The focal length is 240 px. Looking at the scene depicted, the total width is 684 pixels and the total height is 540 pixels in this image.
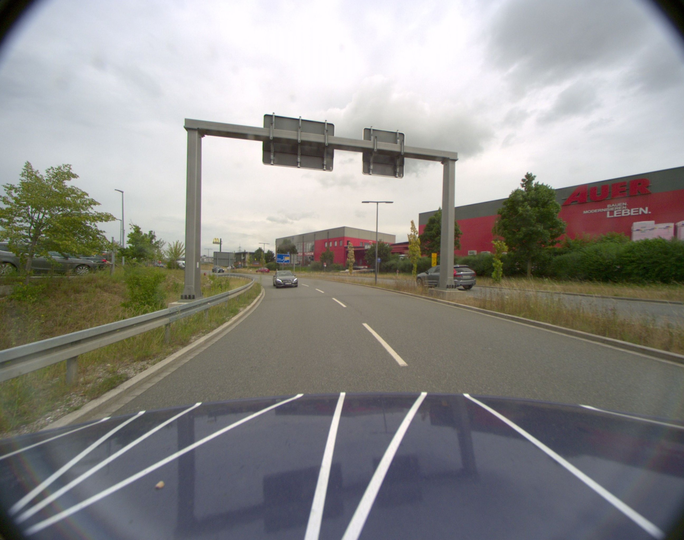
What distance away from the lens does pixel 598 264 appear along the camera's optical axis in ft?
54.4

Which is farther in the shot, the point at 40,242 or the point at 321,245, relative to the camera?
the point at 321,245

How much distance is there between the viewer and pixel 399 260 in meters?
41.6

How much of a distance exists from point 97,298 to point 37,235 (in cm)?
310

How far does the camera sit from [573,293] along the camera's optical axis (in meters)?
11.8

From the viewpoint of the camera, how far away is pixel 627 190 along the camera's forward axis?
27.0m

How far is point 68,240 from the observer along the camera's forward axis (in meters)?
8.89

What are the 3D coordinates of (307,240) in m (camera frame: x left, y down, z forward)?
(11.40, -10.33, 77.13)

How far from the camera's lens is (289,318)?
8.43 m

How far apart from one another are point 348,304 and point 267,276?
108 ft

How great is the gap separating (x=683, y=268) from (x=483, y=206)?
2686 centimetres

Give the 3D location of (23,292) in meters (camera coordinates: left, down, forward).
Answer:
(11.18, 0.70, 8.40)

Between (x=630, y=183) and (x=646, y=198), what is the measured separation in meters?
2.17

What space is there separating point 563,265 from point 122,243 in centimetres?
3889

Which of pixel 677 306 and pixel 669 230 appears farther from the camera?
pixel 669 230

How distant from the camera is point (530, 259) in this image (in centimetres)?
2238

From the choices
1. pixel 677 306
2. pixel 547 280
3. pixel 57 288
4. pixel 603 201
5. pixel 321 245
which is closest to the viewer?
pixel 677 306

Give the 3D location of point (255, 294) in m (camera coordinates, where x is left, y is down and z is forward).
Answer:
(5.33, 1.35, 14.54)

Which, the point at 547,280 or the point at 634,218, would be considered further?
the point at 634,218

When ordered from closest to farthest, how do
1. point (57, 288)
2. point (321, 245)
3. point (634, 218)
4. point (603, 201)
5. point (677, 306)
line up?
point (677, 306) → point (57, 288) → point (634, 218) → point (603, 201) → point (321, 245)

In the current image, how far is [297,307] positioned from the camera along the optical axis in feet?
35.0

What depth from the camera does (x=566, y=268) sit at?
1900cm

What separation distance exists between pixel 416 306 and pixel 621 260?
55.0 feet
